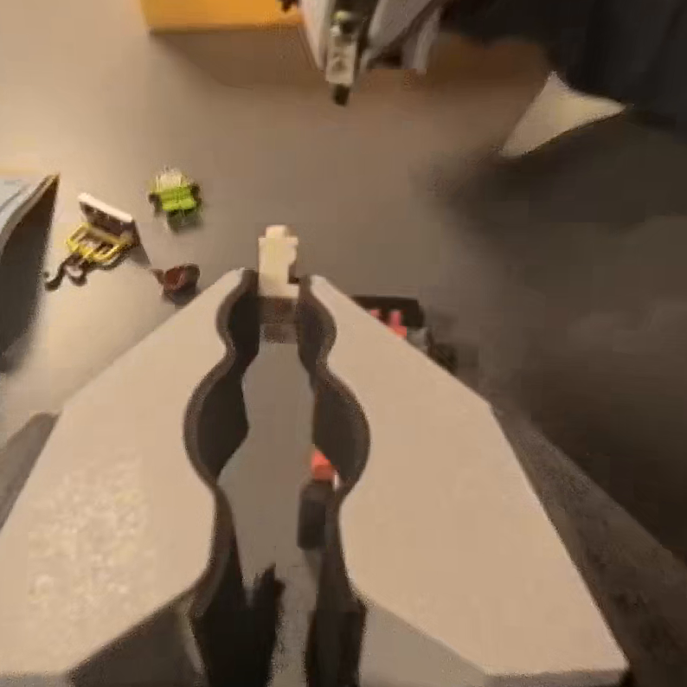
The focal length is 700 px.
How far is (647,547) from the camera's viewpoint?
3.15 inches

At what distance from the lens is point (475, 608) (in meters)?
0.071

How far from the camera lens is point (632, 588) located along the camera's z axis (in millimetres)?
75

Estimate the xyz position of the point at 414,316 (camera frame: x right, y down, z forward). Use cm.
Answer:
(2.5, -1.0, 27.1)

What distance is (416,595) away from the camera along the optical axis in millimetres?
72

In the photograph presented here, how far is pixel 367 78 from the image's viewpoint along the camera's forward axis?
0.421 meters

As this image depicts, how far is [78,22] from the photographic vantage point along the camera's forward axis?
0.452 m

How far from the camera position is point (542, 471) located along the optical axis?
3.52 inches

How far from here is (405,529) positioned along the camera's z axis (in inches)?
3.13

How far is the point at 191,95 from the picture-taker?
40.3 cm
